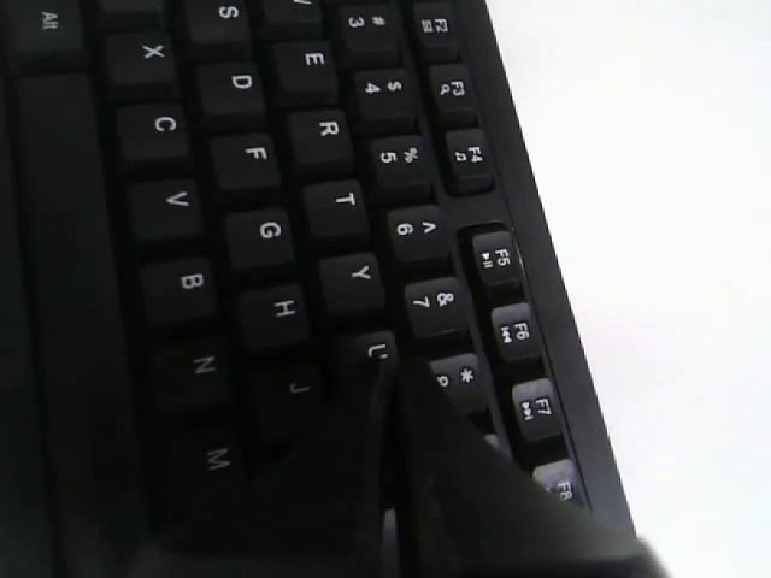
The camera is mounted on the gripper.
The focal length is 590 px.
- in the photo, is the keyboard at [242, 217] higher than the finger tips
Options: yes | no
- yes
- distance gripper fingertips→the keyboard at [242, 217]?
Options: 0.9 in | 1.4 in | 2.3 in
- 2.3 in
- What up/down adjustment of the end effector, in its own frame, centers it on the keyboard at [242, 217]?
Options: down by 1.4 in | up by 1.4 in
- up by 1.4 in
